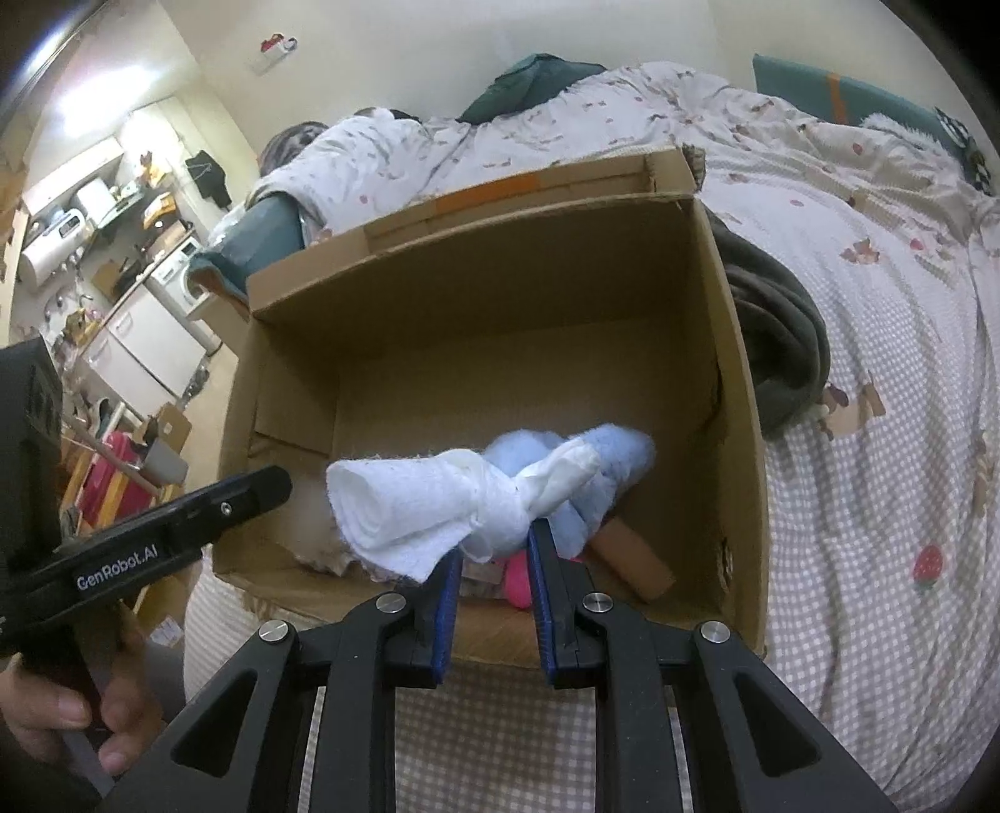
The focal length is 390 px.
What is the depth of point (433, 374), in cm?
27.7
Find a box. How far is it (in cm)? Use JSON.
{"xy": [564, 311], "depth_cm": 23.0}
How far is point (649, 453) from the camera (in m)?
0.16
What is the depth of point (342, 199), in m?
0.66
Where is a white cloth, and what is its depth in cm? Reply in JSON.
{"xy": [400, 515], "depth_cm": 7.9}
